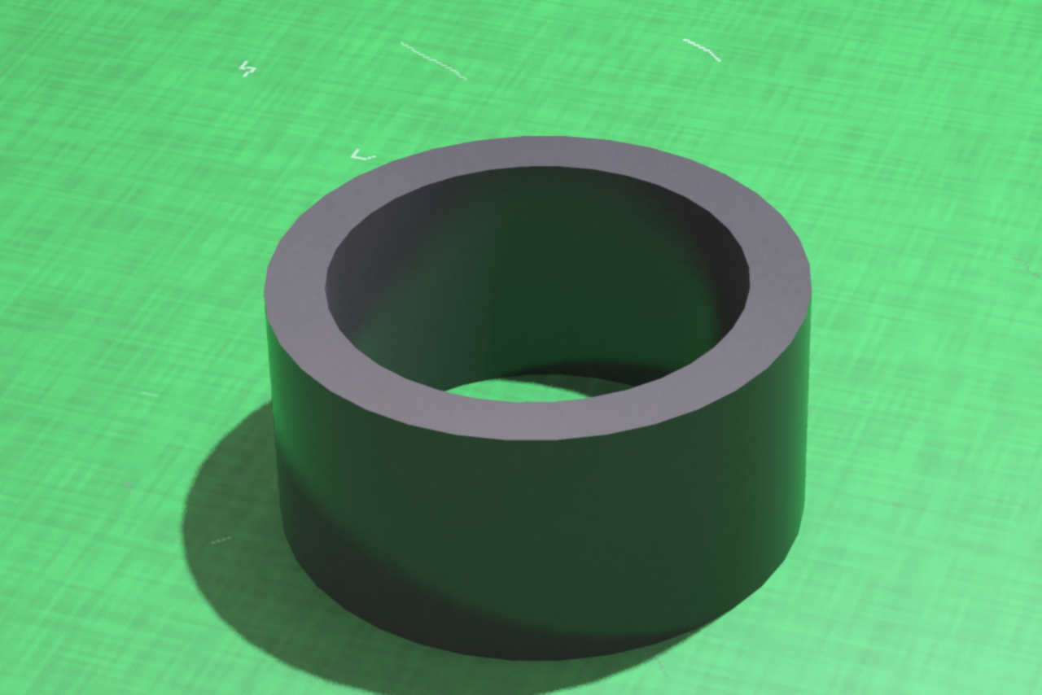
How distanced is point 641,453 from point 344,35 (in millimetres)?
231

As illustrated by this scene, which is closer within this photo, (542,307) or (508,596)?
(508,596)

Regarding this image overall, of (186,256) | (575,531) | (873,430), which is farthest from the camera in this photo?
(186,256)

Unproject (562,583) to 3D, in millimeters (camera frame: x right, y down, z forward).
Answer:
(7, 41, 592)

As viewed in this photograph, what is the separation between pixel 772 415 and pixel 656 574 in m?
0.034

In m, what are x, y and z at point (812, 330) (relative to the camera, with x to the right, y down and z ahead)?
(0.058, -0.003, 0.683)

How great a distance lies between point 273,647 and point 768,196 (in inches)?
6.86

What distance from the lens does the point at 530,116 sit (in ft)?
2.470

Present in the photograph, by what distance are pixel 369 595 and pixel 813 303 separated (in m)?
0.131

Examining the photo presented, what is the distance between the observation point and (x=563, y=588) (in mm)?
592

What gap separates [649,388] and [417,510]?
45mm

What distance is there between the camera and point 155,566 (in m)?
0.626

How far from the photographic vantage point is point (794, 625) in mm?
608

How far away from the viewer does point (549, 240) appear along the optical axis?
65.4 cm

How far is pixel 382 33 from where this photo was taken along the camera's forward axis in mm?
785

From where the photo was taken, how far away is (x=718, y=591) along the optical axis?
607mm

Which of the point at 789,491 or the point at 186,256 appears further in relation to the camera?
the point at 186,256

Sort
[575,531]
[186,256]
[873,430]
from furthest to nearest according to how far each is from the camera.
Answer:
[186,256], [873,430], [575,531]

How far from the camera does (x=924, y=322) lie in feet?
2.246

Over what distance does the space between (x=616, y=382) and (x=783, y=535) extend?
0.211 ft

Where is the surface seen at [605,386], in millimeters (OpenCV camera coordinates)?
(16, 8, 669)

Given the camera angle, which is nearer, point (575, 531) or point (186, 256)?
point (575, 531)

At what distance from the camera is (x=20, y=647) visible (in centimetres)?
60.7
